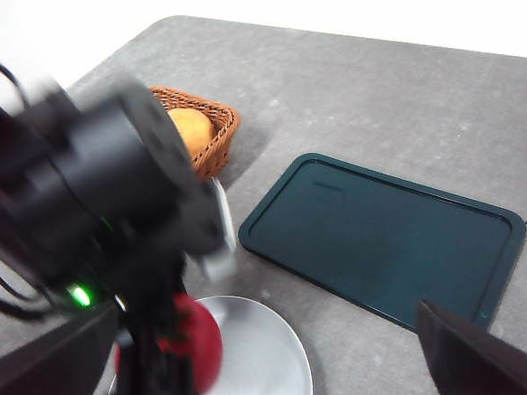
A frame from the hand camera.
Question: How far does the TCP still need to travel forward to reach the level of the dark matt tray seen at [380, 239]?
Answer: 0.284 m

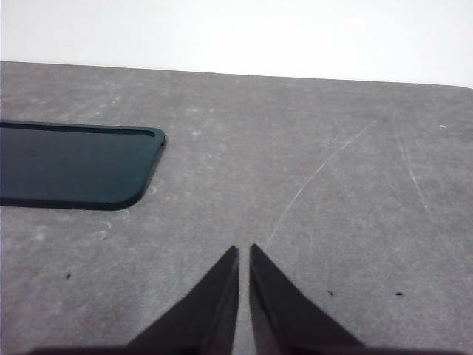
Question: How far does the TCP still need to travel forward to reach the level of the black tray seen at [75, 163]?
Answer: 0.241 m

